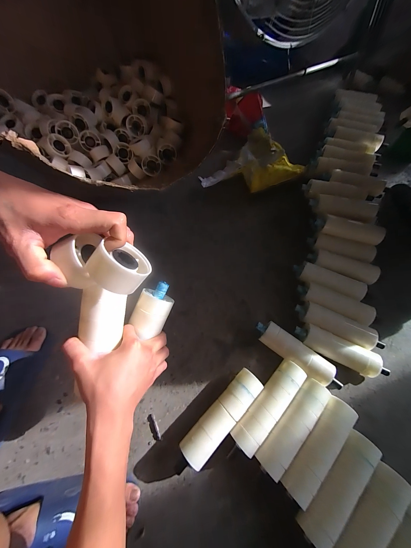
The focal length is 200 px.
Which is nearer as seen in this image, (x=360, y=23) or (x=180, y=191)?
(x=180, y=191)

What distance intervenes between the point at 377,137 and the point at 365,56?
89.4 cm

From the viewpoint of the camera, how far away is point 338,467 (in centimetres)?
41.4

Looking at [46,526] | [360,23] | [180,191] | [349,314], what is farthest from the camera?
[360,23]

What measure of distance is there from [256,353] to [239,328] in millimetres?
79

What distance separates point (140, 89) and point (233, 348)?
875 millimetres

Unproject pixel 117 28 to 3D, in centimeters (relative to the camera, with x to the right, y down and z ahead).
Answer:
(-24.7, -69.3, 56.8)

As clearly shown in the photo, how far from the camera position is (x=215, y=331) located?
22.74 inches

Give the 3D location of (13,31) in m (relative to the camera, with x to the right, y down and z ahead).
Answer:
(-0.532, -0.673, 0.557)

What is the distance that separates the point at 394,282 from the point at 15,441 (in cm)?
103.0

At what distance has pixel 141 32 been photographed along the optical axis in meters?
0.571

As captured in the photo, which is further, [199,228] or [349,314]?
[199,228]

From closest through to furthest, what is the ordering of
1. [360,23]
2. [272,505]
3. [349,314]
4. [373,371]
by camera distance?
1. [272,505]
2. [373,371]
3. [349,314]
4. [360,23]

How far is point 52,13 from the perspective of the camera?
538 millimetres

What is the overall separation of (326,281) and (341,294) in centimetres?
5.0

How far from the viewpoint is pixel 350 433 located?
0.435 m

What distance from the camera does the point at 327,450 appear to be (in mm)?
413

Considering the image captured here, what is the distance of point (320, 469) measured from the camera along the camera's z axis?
39.9 cm

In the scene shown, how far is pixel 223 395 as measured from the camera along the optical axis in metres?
0.458

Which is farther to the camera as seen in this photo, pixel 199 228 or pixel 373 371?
pixel 199 228

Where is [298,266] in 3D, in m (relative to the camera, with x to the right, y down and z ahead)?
(0.285, -0.022, 0.614)

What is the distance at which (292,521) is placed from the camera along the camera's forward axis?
1.262 feet

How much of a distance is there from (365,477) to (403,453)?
14.2 cm
